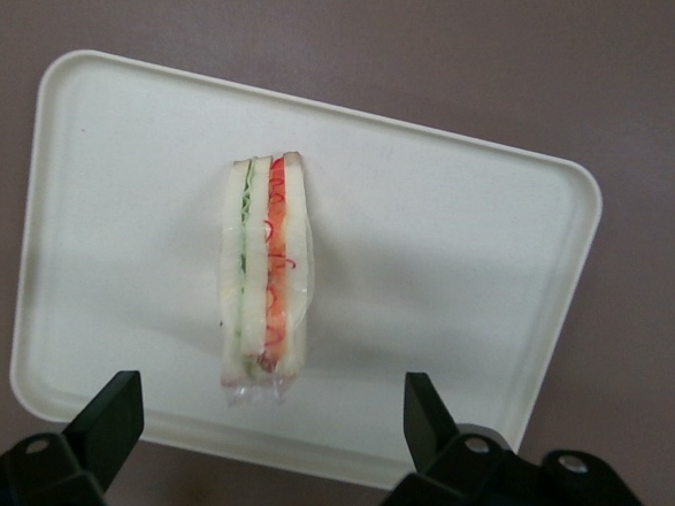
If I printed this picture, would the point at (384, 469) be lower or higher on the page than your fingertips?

lower

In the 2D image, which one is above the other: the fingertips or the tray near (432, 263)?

the tray near (432, 263)

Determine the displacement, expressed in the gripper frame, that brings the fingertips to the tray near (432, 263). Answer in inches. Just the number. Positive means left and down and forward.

[-3.9, -0.3, 6.1]

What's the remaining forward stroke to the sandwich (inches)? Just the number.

3.4

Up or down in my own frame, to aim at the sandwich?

up

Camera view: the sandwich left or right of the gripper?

left

